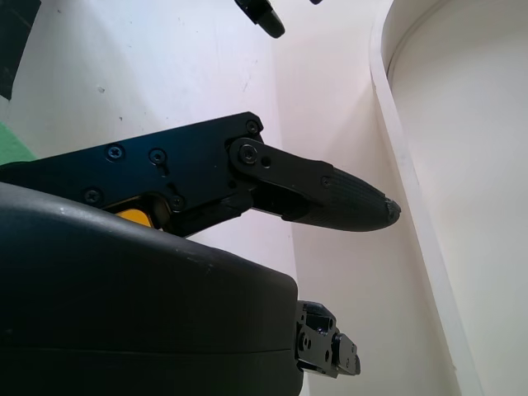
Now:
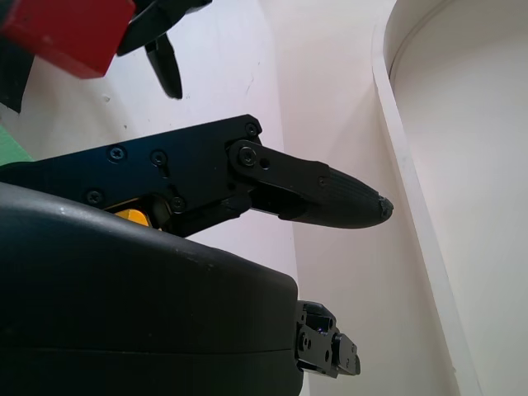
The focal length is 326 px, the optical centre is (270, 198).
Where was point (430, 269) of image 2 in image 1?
[430, 267]
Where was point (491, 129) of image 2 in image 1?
[489, 127]
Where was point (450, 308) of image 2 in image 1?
[451, 306]
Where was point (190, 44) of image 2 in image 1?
[188, 39]
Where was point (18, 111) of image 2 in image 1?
[8, 98]
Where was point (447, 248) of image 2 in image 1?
[446, 247]
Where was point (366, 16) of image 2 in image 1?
[364, 16]
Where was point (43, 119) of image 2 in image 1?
[35, 107]
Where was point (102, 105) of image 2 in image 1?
[97, 95]
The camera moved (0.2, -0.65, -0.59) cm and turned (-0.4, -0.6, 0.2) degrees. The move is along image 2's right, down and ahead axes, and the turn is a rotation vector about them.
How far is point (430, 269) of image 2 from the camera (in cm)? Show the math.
Match in image 1: (430, 267)
Lens distortion: small
With the camera's turn undone = (430, 267) rotated by (0.4, 0.6, -0.2) degrees = (434, 264)
Disparity in y = 264 - 269 = -5 px, too small to triangulate
Estimated depth ≈ 37.4 cm
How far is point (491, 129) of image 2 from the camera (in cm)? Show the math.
Match in image 1: (489, 127)
Lens distortion: small
With the camera's turn undone = (489, 127) rotated by (0.4, 0.6, -0.2) degrees = (494, 123)
Disparity in y = 123 - 129 = -6 px, too small to triangulate
Estimated depth ≈ 51.8 cm
